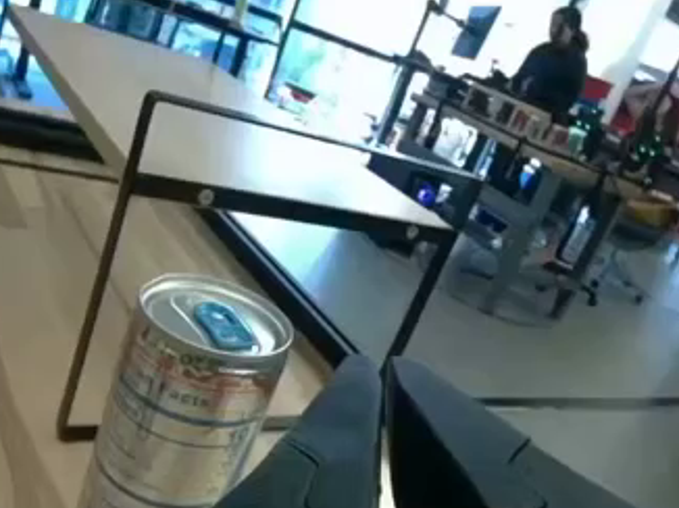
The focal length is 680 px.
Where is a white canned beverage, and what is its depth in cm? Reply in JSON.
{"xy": [207, 334], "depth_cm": 20.9}
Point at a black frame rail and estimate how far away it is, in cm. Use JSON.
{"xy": [153, 186], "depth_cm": 29.3}
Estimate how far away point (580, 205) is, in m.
3.585
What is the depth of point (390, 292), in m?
3.137
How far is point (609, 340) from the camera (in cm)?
363.4
